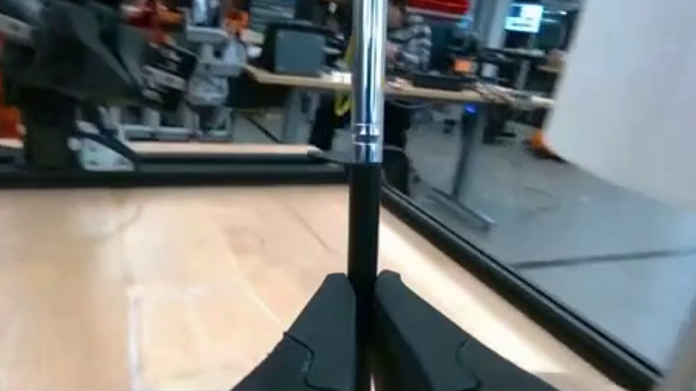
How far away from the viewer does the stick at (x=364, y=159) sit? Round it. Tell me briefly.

The stick at (x=364, y=159) is at a depth of 0.10 m.

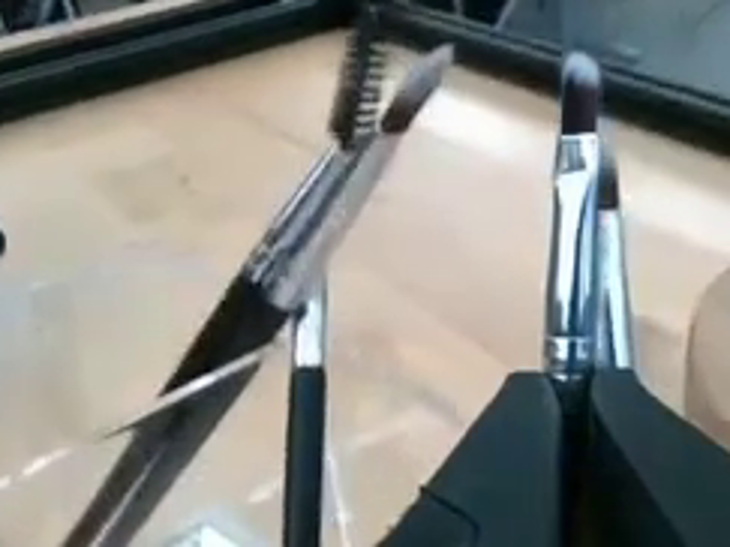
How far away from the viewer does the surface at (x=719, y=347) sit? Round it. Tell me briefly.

The surface at (x=719, y=347) is at a depth of 0.22 m.

